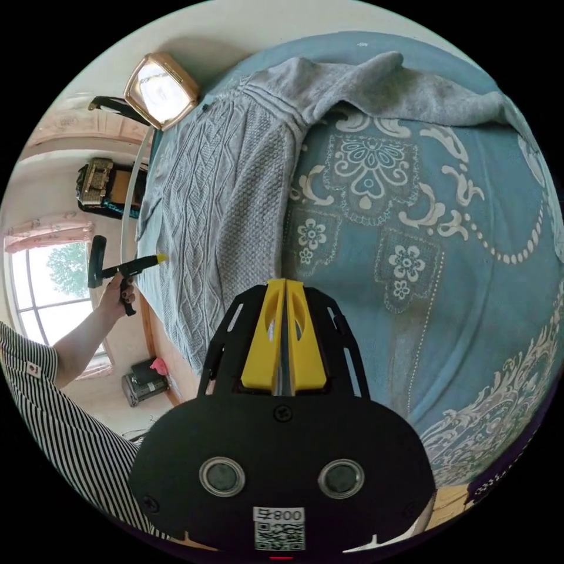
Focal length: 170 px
Tell me the distance from the viewpoint to the spot at pixel (342,280).
about 218 mm
How far do you reckon the spot at pixel (254,189) is from the spot at pixel (170,388)?
about 4693 mm
Find the real distance, not the image one, between the spot at pixel (150,358) and the spot at pixel (342,280).
about 4626 mm
Which is nearer to the camera, would you say: the spot at pixel (205,202) or the spot at pixel (239,142)?
the spot at pixel (239,142)
The spot at pixel (254,189) vs the spot at pixel (150,358), which is nearer the lens?
the spot at pixel (254,189)
